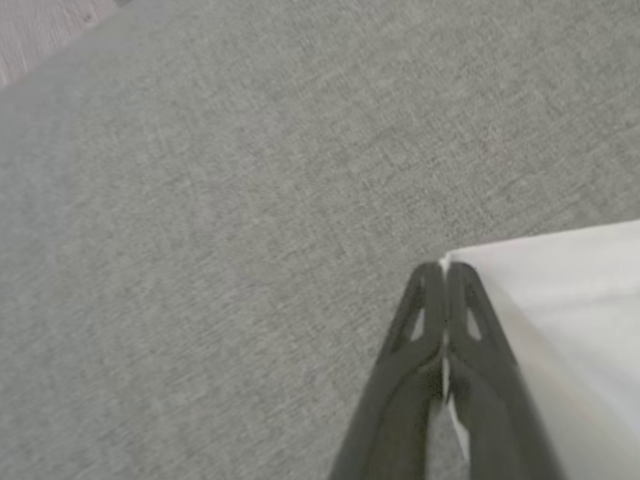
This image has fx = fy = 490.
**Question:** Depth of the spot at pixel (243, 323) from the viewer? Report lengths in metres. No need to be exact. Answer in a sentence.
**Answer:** Relative to the camera, the spot at pixel (243, 323) sits at a depth of 0.12 m.

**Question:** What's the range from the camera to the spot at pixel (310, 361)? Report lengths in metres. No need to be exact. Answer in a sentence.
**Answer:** The distance between the lens and the spot at pixel (310, 361) is 0.12 m.

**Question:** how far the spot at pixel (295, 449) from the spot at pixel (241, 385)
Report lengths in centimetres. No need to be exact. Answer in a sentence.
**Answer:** The spot at pixel (295, 449) and the spot at pixel (241, 385) sit about 2 cm from each other.

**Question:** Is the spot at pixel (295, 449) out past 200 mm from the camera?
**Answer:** no

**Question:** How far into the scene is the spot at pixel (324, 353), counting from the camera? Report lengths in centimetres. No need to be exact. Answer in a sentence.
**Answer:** The spot at pixel (324, 353) is at a depth of 11 cm.

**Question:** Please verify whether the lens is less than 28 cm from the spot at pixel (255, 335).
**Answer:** yes

